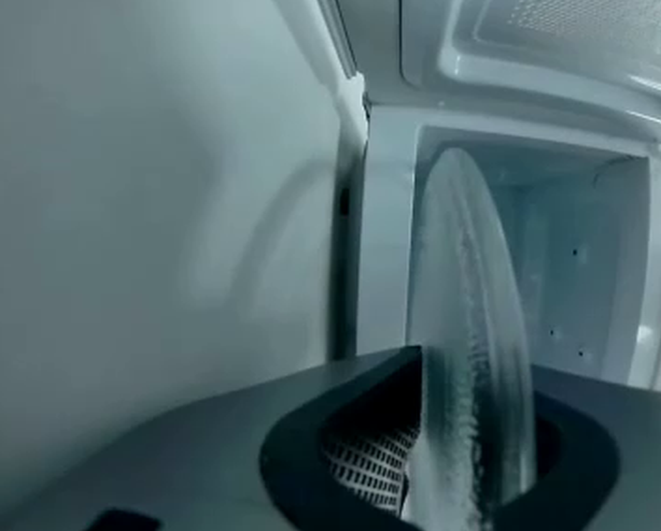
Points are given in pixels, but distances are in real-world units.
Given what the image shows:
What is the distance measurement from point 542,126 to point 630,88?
0.055m

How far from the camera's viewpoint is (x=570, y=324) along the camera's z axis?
0.235 meters

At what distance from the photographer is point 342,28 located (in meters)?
0.075

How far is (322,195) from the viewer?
0.147m

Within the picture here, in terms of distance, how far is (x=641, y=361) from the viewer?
12.5cm

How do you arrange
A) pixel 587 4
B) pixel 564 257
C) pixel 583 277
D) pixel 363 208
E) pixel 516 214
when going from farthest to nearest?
1. pixel 516 214
2. pixel 564 257
3. pixel 583 277
4. pixel 363 208
5. pixel 587 4

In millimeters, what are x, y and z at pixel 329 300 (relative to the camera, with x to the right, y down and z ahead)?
(-1, 21, 176)

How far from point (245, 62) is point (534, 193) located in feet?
1.180

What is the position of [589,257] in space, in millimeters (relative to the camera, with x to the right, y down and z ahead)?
(244, 4, 198)

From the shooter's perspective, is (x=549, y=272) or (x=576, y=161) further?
(x=549, y=272)

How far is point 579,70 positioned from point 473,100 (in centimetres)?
5.3

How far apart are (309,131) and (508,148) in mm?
134

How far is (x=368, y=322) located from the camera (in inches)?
6.25

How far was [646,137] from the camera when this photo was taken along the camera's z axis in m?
0.086

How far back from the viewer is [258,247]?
0.099 m

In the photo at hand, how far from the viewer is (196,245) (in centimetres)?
7.1

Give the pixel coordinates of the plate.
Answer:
(471, 343)

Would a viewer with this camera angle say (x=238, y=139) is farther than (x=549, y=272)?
No
